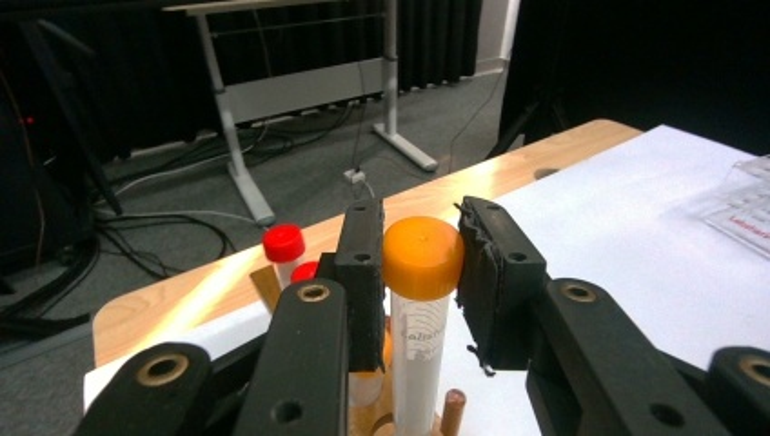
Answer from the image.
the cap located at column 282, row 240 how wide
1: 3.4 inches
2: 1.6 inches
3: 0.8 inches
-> 3
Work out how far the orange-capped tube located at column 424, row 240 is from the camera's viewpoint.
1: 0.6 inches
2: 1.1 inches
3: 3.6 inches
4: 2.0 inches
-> 3
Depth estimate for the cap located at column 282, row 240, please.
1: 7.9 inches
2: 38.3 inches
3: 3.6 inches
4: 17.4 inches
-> 1
